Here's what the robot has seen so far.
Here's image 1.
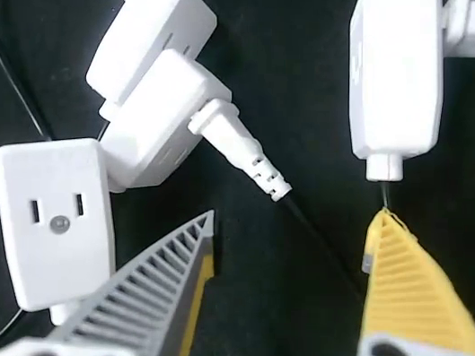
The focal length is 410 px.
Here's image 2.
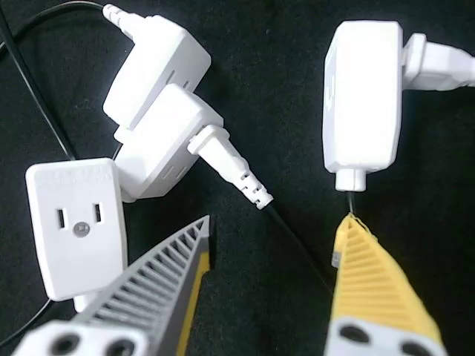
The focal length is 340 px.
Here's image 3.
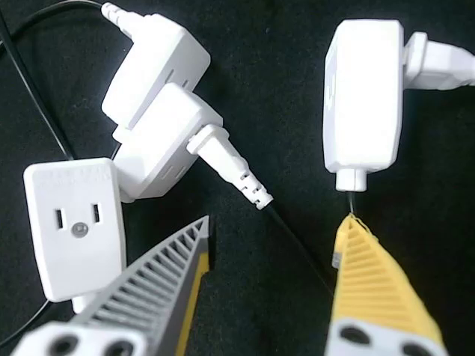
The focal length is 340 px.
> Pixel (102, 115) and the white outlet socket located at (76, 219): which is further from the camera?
Pixel (102, 115)
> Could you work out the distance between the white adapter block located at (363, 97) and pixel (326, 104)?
About 0.017 m
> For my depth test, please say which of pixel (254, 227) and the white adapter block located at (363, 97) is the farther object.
Pixel (254, 227)
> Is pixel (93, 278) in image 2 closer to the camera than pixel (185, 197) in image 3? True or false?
True
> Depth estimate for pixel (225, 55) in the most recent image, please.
About 0.159 m
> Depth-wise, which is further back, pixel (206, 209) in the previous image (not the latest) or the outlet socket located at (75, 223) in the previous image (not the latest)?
Pixel (206, 209) in the previous image (not the latest)
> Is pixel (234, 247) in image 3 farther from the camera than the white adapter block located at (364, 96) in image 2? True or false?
True
